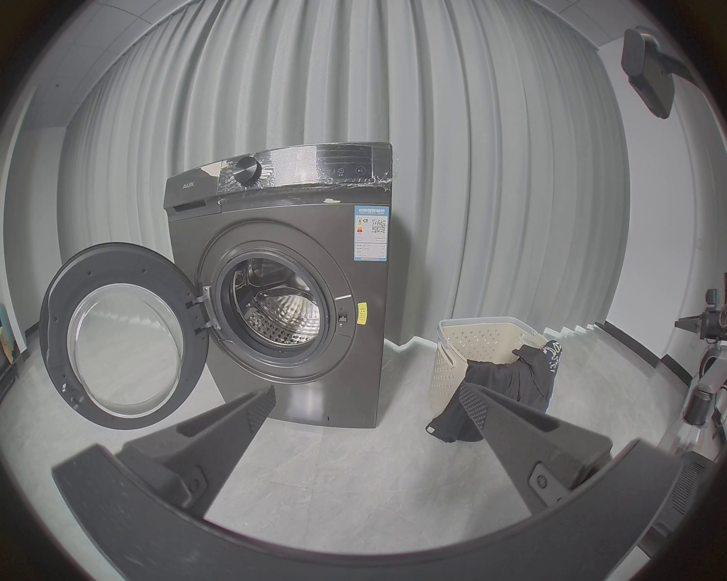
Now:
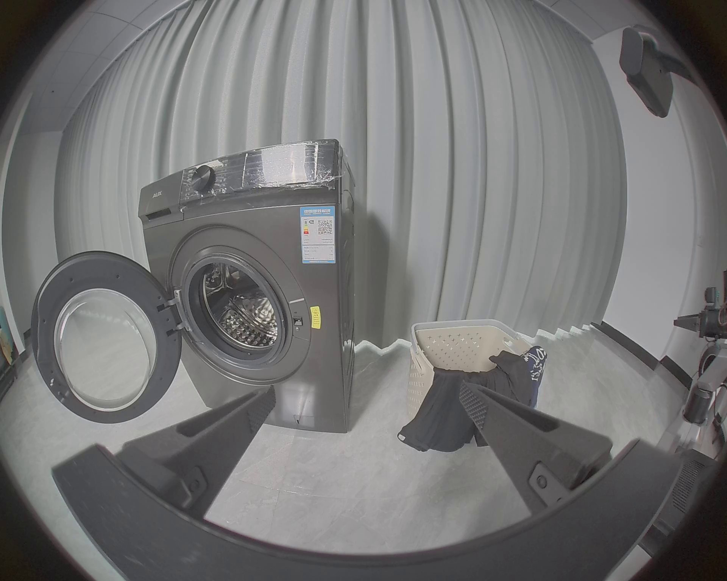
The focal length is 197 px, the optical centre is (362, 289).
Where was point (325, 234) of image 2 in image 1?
[378, 233]
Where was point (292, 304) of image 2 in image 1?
[338, 301]
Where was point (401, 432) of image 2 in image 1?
[430, 425]
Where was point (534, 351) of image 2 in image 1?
[551, 344]
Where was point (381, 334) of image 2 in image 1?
[399, 332]
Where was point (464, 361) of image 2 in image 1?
[483, 357]
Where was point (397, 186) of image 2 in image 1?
[419, 188]
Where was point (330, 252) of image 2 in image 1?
[382, 250]
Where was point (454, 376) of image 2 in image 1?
[486, 368]
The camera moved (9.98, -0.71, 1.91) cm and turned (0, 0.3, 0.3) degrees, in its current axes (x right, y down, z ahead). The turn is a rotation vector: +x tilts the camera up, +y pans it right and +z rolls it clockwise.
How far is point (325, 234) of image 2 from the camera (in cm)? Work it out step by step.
Same point in image 1: (378, 233)
Lens distortion: small
Corrected for the turn = (378, 233) rotated by (0, -0.3, -0.3) degrees = (377, 233)
Parallax in x = 377 − 325 = 52 px
Pixels from centre = 377 − 362 = 15 px
Depth = (focal length × move right − pixels from centre × move ahead) ÷ parallax = (197 × 9.98 − 15 × 1.91) ÷ 52 = (1966.06 − 28.65) ÷ 52 = 1937.41 ÷ 52 = 37.3 cm
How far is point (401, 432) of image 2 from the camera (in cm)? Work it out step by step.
Same point in image 1: (430, 425)
Lens distortion: too large to triangulate
Depth ≈ 51.4 cm
